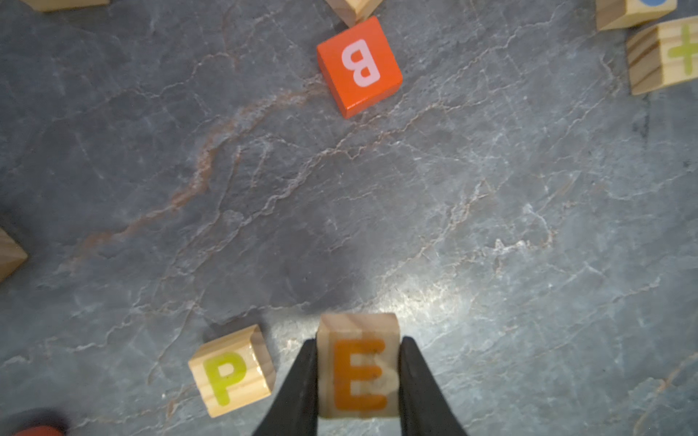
The camera sees pixel [379, 136] at a depth of thirteen centimetres.
A straight line from pixel [340, 376] to pixel [255, 124] would be eleven centimetres long.
From the viewpoint of this photo, pixel [340, 376] is eight centimetres away.
Measured from the camera, pixel [442, 48] is thirteen centimetres away.
The picture puts pixel [127, 231] at a depth of twelve centimetres.
Looking through the camera, pixel [200, 376] is about eleven centimetres away.
